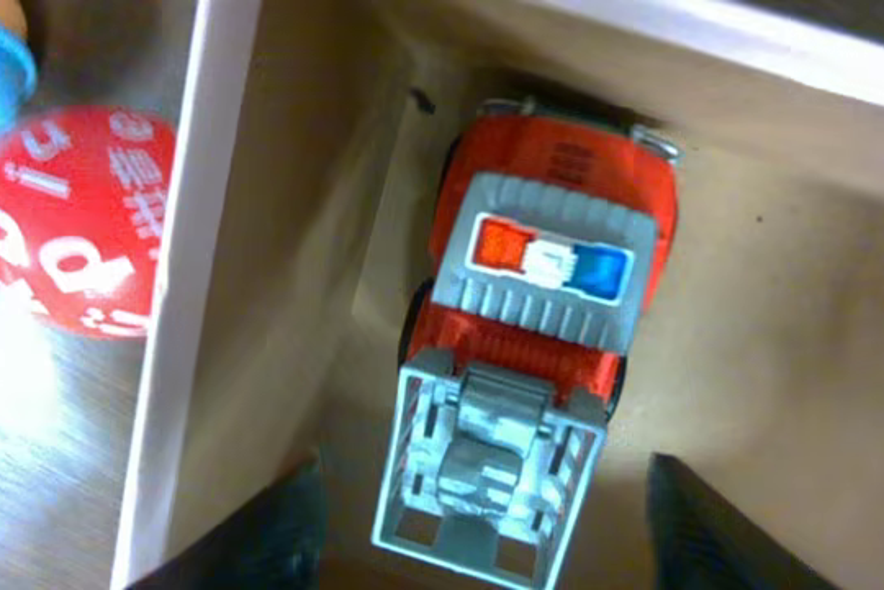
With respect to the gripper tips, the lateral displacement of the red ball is 9.7 centimetres to the left.
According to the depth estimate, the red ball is 12.6 centimetres from the camera.
